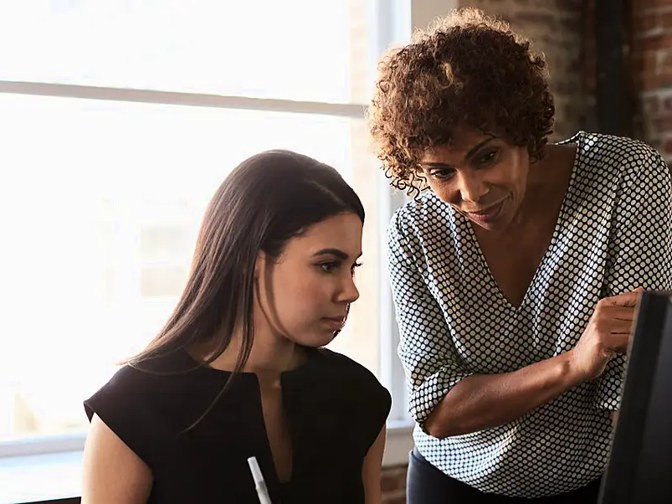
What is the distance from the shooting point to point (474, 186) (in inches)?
69.9

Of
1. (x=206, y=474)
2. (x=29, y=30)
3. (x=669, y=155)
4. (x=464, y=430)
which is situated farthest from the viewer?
(x=669, y=155)

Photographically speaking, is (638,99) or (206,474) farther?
(638,99)

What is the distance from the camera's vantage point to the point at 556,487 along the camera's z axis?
196 cm

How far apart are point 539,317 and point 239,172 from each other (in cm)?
61

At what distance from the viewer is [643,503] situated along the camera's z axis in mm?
1116

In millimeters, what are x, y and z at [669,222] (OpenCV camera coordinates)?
(566, -50, 1875)

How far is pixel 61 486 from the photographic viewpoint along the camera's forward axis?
268 cm

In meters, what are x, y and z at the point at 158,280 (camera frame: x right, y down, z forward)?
(-0.55, 0.09, 3.39)

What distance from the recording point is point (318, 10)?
366cm

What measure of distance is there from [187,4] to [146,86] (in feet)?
1.00

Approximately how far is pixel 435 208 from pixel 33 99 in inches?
61.3

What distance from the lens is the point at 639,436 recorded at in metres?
1.09

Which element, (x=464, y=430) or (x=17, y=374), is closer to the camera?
(x=464, y=430)

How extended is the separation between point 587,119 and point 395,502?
1638mm

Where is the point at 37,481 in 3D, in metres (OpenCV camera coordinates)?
(-0.75, 0.58, 2.75)

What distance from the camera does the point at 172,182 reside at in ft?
11.2

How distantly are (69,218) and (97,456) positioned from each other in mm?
1753

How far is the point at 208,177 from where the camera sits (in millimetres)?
3468

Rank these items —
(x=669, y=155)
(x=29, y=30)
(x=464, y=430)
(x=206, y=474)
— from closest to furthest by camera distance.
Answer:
(x=206, y=474) → (x=464, y=430) → (x=29, y=30) → (x=669, y=155)

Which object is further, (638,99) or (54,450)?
(638,99)

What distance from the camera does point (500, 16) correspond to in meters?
3.85

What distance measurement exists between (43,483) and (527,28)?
2.32 metres
